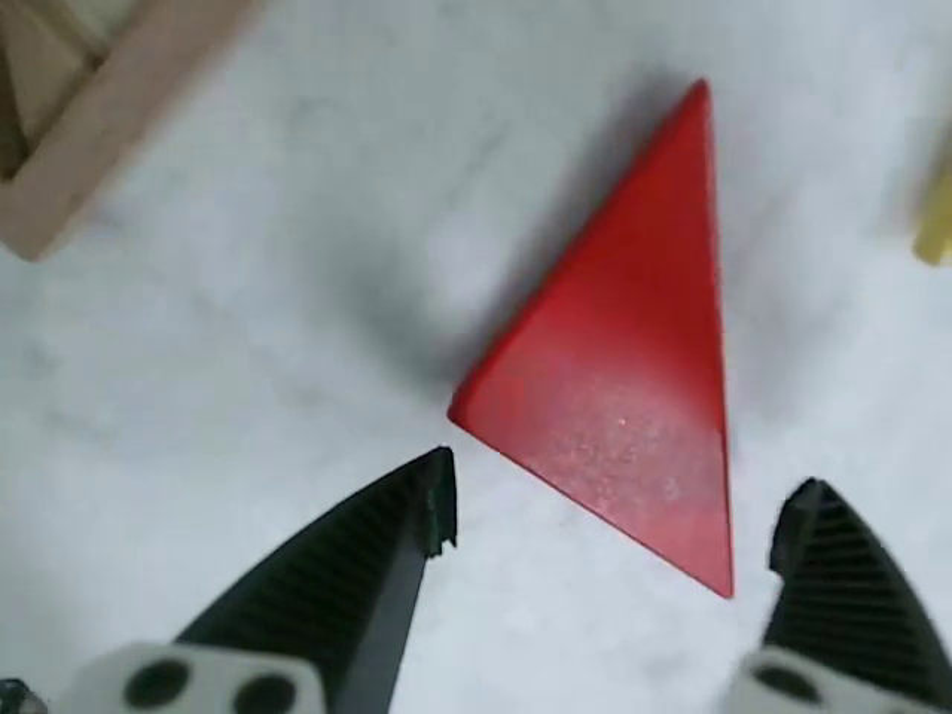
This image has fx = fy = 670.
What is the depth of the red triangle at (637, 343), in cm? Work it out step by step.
Actual span ≈ 4.1 cm
Endpoints: (485, 351), (721, 339)
Apparent span = √((721 − 485)² + (351 − 339)²) = 236 px
Distance from the camera = focal length × actual span / apparent span = 670 × 4.1 / 236 = 11.6 cm
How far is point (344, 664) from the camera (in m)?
0.08
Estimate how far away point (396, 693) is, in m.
0.17
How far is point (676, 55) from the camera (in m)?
0.10
